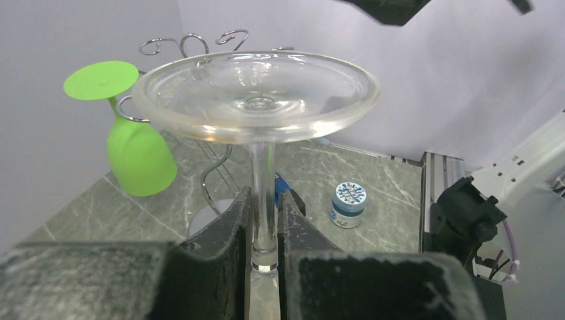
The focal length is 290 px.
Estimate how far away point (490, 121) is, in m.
0.65
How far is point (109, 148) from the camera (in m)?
0.36
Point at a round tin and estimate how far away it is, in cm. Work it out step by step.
Location: (350, 195)
Edges: (342, 227), (353, 183)
Size in pixels = sqrt((353 - 342)**2 + (227 - 183)**2) = 45 px
Real size ~ 9.1 cm
Distance from the camera = focal length * real size / size in pixels = 290 * 9.1 / 45 = 58.6 cm
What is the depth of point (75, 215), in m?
0.58
